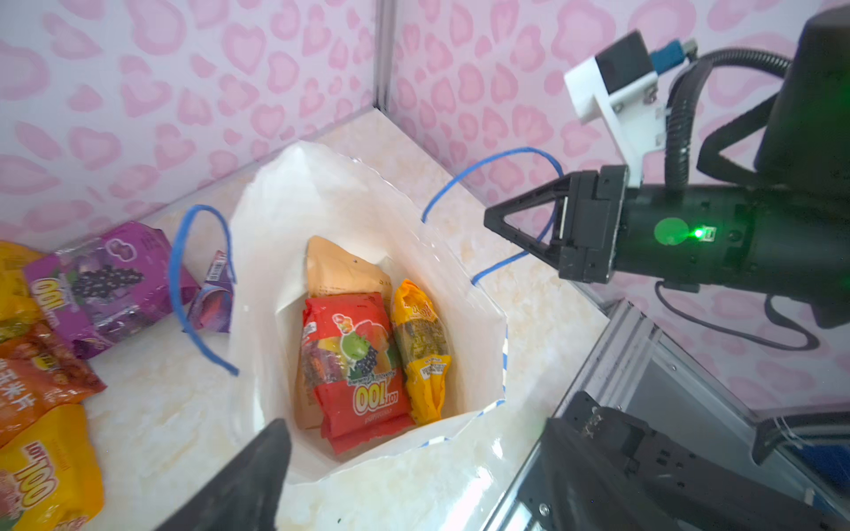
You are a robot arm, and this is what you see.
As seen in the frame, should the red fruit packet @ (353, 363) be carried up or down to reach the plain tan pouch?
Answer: up
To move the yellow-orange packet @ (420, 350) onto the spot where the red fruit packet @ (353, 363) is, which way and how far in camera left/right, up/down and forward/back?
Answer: left 82 mm, down 13 mm, back 9 mm
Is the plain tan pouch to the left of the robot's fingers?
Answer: yes
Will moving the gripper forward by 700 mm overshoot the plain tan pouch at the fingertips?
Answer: yes
